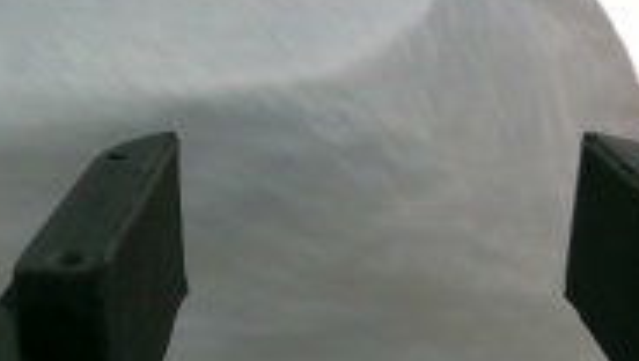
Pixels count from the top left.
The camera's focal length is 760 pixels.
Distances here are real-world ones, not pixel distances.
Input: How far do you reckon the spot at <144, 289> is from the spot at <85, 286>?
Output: about 1.5 centimetres
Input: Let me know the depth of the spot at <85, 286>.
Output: about 6.8 centimetres
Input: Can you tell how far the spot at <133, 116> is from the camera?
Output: about 14.7 centimetres
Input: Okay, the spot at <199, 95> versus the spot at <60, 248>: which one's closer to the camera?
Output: the spot at <60, 248>
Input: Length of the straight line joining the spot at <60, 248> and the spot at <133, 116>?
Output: about 7.9 centimetres
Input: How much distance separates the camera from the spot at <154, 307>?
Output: about 8.7 centimetres
